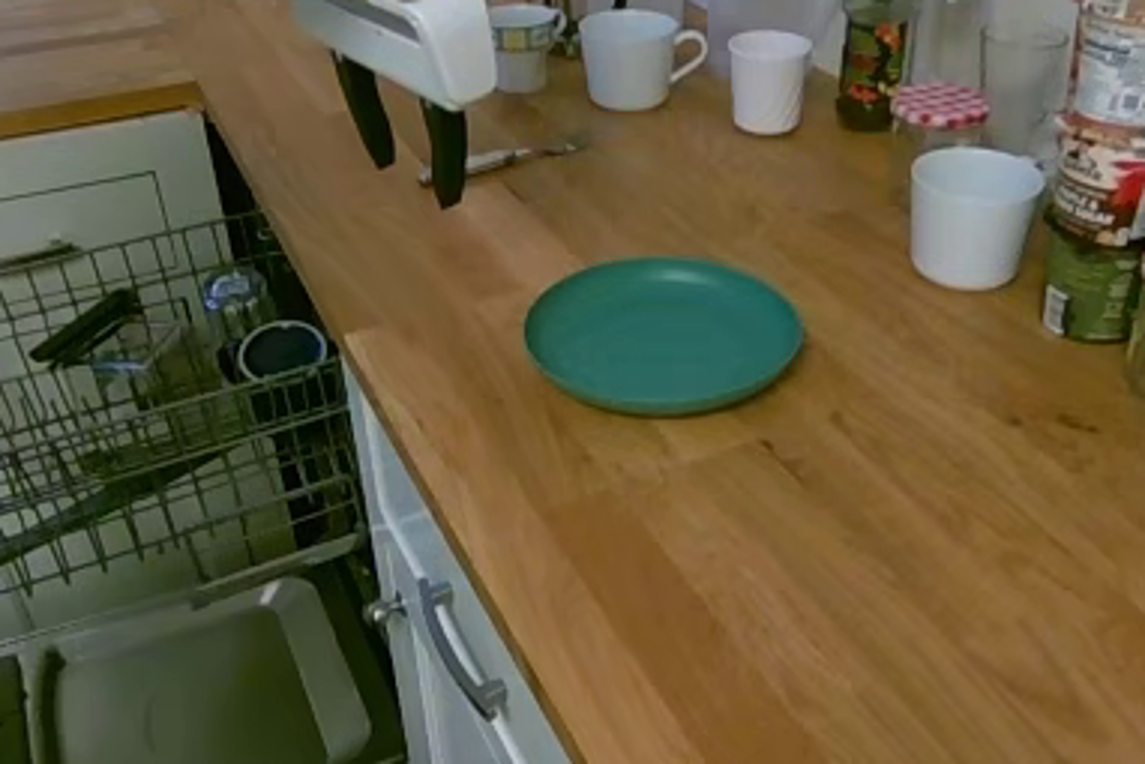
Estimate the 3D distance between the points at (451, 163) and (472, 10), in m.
0.12
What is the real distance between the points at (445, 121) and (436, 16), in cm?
9.2
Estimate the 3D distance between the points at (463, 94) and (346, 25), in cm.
12.0
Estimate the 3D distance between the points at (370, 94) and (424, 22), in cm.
16.6
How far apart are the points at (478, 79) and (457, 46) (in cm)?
2.7
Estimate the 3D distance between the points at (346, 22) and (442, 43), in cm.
11.5
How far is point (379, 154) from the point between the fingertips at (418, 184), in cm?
4.2
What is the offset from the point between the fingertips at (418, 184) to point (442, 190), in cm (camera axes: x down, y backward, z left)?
1.1, 4.7, -2.7
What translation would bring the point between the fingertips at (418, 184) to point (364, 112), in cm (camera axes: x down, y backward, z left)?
-5.1, 1.3, 3.7
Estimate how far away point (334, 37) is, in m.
0.81
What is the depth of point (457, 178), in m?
0.82
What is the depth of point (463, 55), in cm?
71.9
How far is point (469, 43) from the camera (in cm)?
71.9
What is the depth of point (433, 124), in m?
0.78
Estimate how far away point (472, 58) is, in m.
0.72
